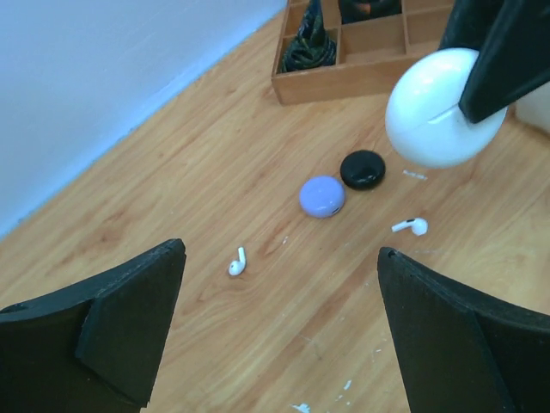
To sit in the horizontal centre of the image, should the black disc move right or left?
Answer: left
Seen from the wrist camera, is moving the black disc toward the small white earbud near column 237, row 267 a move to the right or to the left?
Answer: left
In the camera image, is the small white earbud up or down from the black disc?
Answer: down
